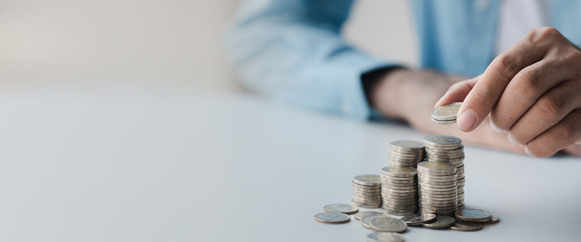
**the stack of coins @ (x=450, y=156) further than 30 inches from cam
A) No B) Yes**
A) No

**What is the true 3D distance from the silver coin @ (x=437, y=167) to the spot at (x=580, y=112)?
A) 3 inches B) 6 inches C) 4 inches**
C) 4 inches

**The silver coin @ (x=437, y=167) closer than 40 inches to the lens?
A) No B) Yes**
B) Yes

